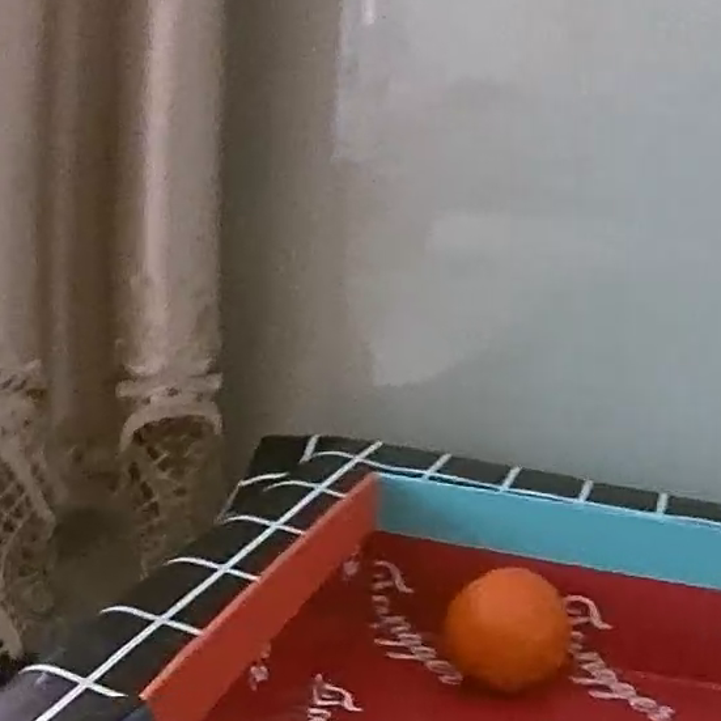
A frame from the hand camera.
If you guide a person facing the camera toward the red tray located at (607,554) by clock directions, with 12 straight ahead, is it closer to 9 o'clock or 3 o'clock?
9 o'clock.
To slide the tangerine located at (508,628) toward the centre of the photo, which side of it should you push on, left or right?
Right.
